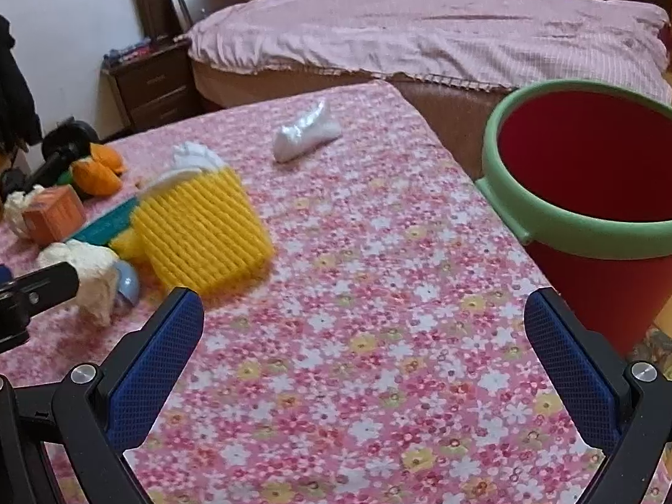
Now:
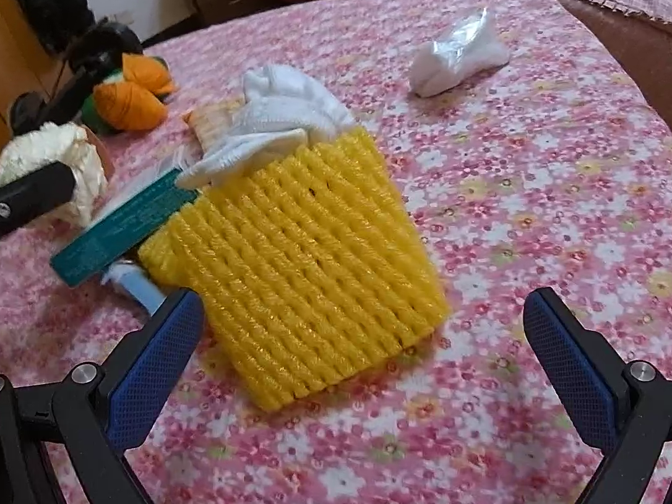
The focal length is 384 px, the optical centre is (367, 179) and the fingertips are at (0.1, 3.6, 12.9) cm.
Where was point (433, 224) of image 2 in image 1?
[275, 221]
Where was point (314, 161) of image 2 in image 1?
[204, 181]
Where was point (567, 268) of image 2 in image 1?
[350, 232]
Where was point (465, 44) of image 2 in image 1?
[305, 126]
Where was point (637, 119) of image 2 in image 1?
[418, 153]
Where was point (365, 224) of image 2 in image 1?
[229, 208]
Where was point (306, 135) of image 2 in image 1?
[201, 171]
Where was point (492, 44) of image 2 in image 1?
[327, 125]
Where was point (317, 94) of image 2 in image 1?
[210, 155]
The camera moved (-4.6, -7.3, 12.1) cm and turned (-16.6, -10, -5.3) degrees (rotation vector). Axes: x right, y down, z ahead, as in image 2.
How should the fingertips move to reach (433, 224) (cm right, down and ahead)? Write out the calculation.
In image 1: (275, 221)
Lens distortion: small
With the camera's turn undone = (275, 221) rotated by (16.6, 10, 5.3) degrees = (345, 104)
Parallax in y = 104 - 224 = -120 px
Pixels from centre = 104 - 179 = -75 px
Depth = (focal length * move down - pixels from centre * move ahead) / parallax = (384 * (-7.3) - (-75) * 12.1) / (-120) = (-2803.2 - (-907.5)) / (-120) = -1895.7 / (-120) = 15.8 cm
Right of the camera = (x - centre x) * depth / focal length = (433 - 367) * 15.8 / 384 = 2.7 cm
Down from the camera = (y - centre y) * depth / focal length = (224 - 179) * 15.8 / 384 = 1.9 cm
From the fingertips = (right, down, depth) - fingertips = (2.7, 1.9, 15.8) - (0.1, 3.6, 12.9) = (2.6, -1.7, 2.9) cm
Would closing now pinch that exact spot? no
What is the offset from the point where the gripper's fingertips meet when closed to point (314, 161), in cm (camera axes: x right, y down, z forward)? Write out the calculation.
In image 1: (204, 181)
Lens distortion: small
With the camera's turn undone = (204, 181) rotated by (16.6, 10, 5.3) degrees = (279, 58)
Parallax in y = 58 - 161 = -103 px
Pixels from centre = 58 - 179 = -121 px
Depth = (focal length * move down - pixels from centre * move ahead) / parallax = (384 * (-7.3) - (-121) * 12.1) / (-103) = (-2803.2 - (-1464.1)) / (-103) = -1339.1 / (-103) = 13.0 cm
Right of the camera = (x - centre x) * depth / focal length = (314 - 367) * 13.0 / 384 = -1.8 cm
Down from the camera = (y - centre y) * depth / focal length = (161 - 179) * 13.0 / 384 = -0.6 cm
From the fingertips = (right, down, depth) - fingertips = (-1.8, -0.6, 13.0) - (0.1, 3.6, 12.9) = (-1.9, -4.2, 0.1) cm
Would closing now pinch that exact spot? no
